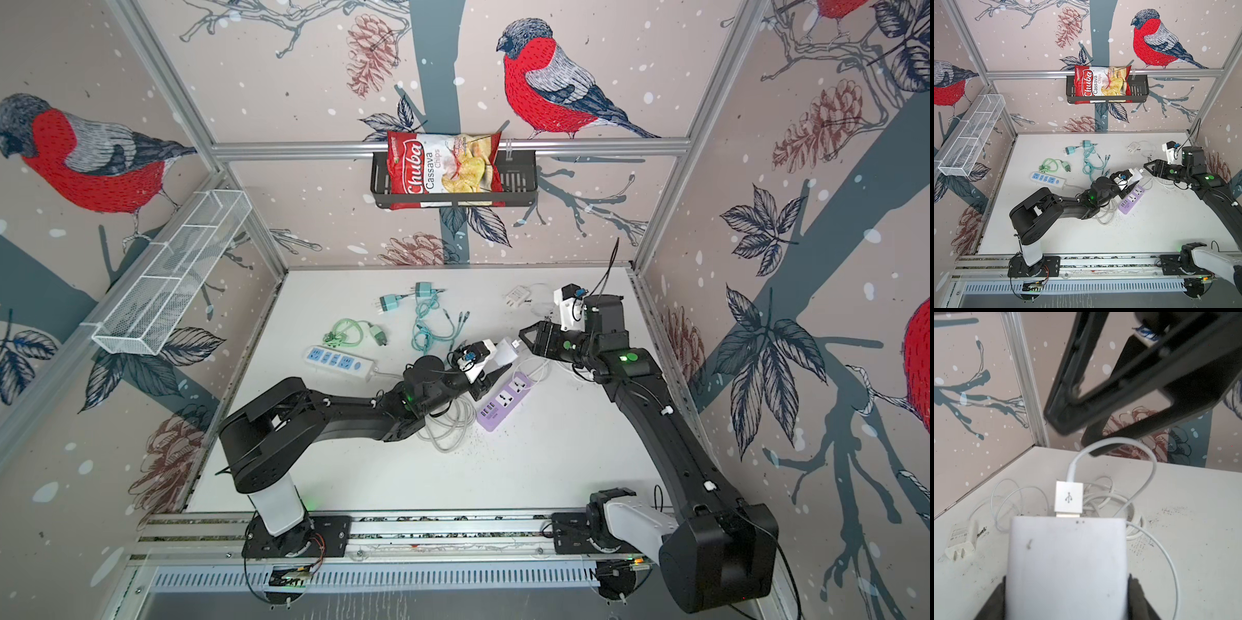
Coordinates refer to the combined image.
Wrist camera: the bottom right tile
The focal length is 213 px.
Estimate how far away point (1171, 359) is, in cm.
6.8
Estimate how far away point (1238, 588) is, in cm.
25.1
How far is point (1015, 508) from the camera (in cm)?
45.5
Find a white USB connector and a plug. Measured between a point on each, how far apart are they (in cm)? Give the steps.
White USB connector: at (1068, 497), depth ≈ 9.2 cm
Plug: at (1068, 581), depth ≈ 7.9 cm
Gap across the image ≈ 2.7 cm
Depth gap = 9.2 - 7.9 = 1.3 cm
Total distance = √(gap across the image² + depth gap²) = √(2.7² + 1.3²) = 3.0 cm
